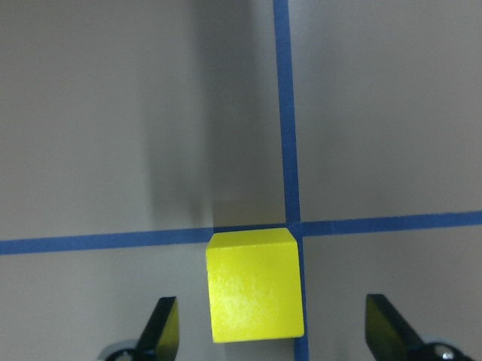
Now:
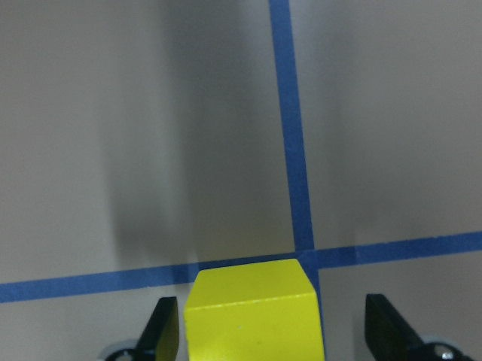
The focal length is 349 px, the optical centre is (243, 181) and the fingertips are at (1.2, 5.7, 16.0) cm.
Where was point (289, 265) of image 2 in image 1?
[281, 230]
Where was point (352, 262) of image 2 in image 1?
[328, 232]
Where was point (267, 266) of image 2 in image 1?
[265, 232]
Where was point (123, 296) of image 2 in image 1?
[155, 250]
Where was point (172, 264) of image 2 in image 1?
[194, 227]
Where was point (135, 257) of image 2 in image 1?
[166, 221]
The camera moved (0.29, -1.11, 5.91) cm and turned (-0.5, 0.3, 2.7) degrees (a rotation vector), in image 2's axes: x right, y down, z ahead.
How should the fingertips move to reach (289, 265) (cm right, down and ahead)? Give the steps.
Match in image 1: (281, 230)
Lens distortion: small
Without the rotation = (281, 230) rotated by (0.5, -0.3, -2.7) degrees = (281, 225)
Parallax in y = 225 - 265 = -40 px
Pixels from centre = 225 - 181 = 44 px
Depth = (focal length * move down - pixels from centre * move ahead) / parallax = (349 * (-1.11) - 44 * 5.91) / (-40) = (-387.39 - 260.04) / (-40) = -647.43 / (-40) = 16.2 cm
Right of the camera = (x - centre x) * depth / focal length = (289 - 243) * 16.2 / 349 = 2.1 cm
Down from the camera = (y - centre y) * depth / focal length = (265 - 181) * 16.2 / 349 = 3.9 cm
Offset = (right, down, depth) - fingertips = (2.1, 3.9, 16.2) - (1.2, 5.7, 16.0) = (0.9, -1.8, 0.2) cm
Is that point where the fingertips would close? no
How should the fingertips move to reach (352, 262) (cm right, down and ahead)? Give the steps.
Match in image 1: (328, 232)
Lens distortion: small
Without the rotation = (328, 232) rotated by (0.5, -0.3, -2.7) degrees = (328, 225)
Parallax in y = 225 - 262 = -37 px
Pixels from centre = 225 - 181 = 44 px
Depth = (focal length * move down - pixels from centre * move ahead) / parallax = (349 * (-1.11) - 44 * 5.91) / (-37) = (-387.39 - 260.04) / (-37) = -647.43 / (-37) = 17.5 cm
Right of the camera = (x - centre x) * depth / focal length = (352 - 243) * 17.5 / 349 = 5.5 cm
Down from the camera = (y - centre y) * depth / focal length = (262 - 181) * 17.5 / 349 = 4.1 cm
Offset = (right, down, depth) - fingertips = (5.5, 4.1, 17.5) - (1.2, 5.7, 16.0) = (4.3, -1.6, 1.5) cm
Is that point where the fingertips would close? no
